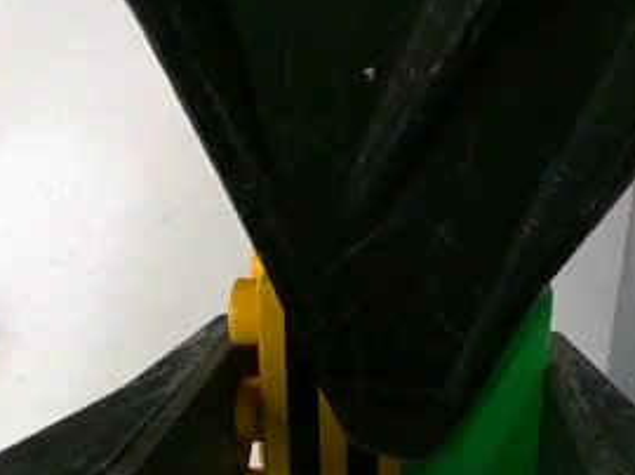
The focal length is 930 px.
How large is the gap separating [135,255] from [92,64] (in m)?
0.101

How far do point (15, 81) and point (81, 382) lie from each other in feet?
0.509

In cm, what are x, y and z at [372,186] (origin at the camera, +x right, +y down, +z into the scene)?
(0.6, -0.5, 9.7)

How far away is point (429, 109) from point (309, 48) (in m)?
0.013

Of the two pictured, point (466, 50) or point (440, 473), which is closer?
point (466, 50)

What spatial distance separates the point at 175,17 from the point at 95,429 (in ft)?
0.147

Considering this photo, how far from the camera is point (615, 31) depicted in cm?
9.0

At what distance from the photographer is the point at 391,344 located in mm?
106

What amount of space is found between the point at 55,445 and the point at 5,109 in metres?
0.383

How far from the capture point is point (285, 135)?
0.095 meters

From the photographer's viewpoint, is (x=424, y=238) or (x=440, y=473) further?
(x=440, y=473)

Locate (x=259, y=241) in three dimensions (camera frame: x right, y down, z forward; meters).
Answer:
(-0.006, 0.000, 0.100)

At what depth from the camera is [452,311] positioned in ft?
0.344

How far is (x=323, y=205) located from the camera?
9.9cm

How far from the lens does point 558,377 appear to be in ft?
0.379

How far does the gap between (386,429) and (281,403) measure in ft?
0.063

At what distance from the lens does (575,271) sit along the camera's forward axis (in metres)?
0.352

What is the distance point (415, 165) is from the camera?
0.317ft

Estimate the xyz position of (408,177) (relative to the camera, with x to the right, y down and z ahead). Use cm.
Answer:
(1.0, -0.6, 9.7)

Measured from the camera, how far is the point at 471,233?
0.330ft
